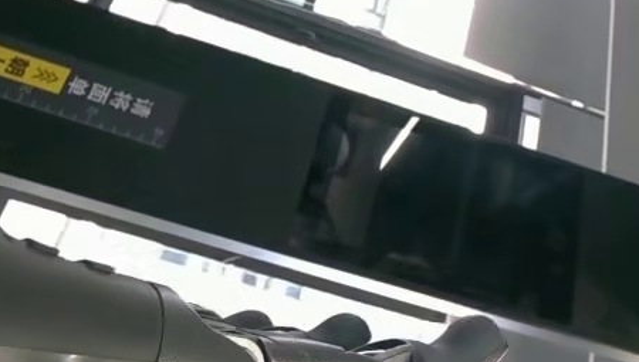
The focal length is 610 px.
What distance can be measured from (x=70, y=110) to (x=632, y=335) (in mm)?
453

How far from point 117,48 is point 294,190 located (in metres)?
0.16

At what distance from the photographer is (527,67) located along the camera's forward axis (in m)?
3.26

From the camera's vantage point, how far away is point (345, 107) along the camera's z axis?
1.539ft

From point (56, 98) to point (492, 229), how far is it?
33.0 centimetres

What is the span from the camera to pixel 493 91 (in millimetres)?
3154

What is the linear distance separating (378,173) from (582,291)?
188 mm

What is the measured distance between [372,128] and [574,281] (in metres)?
0.20

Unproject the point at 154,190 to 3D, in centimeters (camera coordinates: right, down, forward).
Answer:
(-11.2, 0.7, 42.1)

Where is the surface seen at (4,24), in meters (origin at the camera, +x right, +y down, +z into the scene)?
(-0.217, -0.108, 0.430)

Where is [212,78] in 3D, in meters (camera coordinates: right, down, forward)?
(-0.078, -0.075, 0.452)

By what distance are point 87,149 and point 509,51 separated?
3162 mm

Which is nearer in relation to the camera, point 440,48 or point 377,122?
point 377,122

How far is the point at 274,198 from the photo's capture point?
438 millimetres

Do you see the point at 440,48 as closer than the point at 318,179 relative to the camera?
No

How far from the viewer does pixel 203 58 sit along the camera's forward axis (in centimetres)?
45.4

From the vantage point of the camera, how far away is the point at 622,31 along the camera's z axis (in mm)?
3454

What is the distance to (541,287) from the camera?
46.7 centimetres

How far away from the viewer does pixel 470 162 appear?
48.1 cm

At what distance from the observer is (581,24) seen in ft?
11.22
